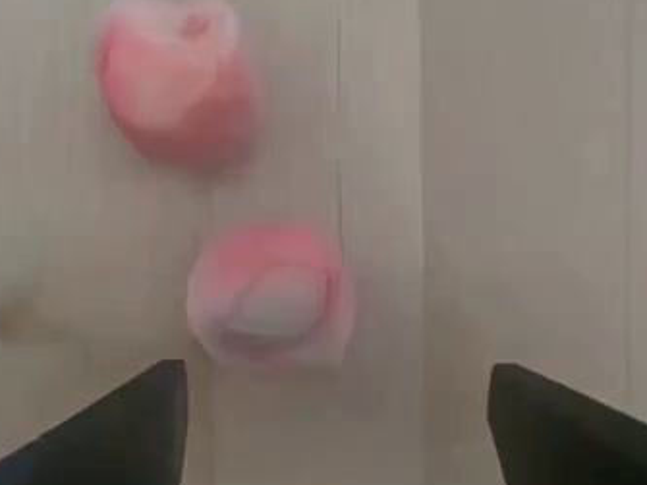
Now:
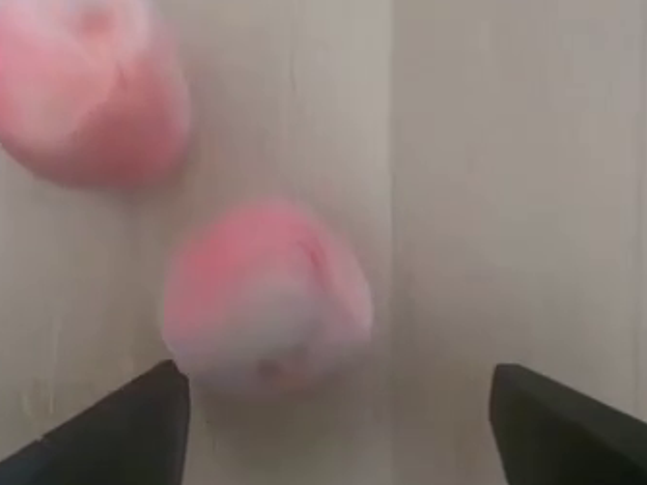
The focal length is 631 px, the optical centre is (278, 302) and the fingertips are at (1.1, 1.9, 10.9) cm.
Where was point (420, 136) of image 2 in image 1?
[443, 136]
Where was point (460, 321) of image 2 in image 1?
[474, 310]
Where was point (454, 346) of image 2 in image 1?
[469, 332]
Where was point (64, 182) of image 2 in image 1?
[163, 158]
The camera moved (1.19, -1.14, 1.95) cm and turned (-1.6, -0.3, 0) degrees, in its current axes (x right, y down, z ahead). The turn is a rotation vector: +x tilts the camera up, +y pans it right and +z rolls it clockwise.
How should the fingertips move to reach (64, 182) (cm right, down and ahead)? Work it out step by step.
Same point in image 1: (163, 158)
Lens distortion: small
With the camera's turn undone = (163, 158) rotated by (1.6, 0.3, 0) degrees = (166, 139)
Disparity in x = 166 - 64 = 102 px
Pixels from centre = 166 - 278 = -112 px
Depth = (focal length * move right - pixels from centre * move ahead) / disparity = (631 * 1.19 - (-112) * 1.95) / 102 = (750.89 - (-218.4)) / 102 = 969.29 / 102 = 9.5 cm
Right of the camera = (x - centre x) * depth / focal length = (64 - 278) * 9.5 / 631 = -3.2 cm
Down from the camera = (y - centre y) * depth / focal length = (182 - 302) * 9.5 / 631 = -1.8 cm
Offset = (right, down, depth) - fingertips = (-3.2, -1.8, 9.5) - (1.1, 1.9, 10.9) = (-4.3, -3.7, -1.4) cm
Between the fingers? no
